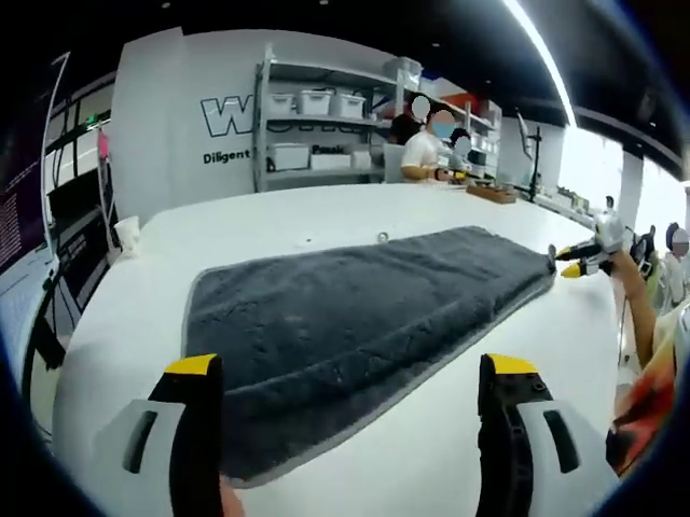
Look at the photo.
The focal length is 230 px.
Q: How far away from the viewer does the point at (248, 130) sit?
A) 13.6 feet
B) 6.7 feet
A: B) 6.7 feet
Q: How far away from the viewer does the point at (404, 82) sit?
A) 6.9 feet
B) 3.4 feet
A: A) 6.9 feet
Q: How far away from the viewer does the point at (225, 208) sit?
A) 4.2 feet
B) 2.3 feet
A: B) 2.3 feet
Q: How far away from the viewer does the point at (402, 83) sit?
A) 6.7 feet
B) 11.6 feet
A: A) 6.7 feet
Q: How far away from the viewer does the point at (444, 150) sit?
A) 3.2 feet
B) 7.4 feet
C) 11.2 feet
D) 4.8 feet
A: D) 4.8 feet
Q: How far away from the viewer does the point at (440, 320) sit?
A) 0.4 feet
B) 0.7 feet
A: B) 0.7 feet
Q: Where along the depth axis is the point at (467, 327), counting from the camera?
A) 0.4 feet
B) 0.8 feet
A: B) 0.8 feet
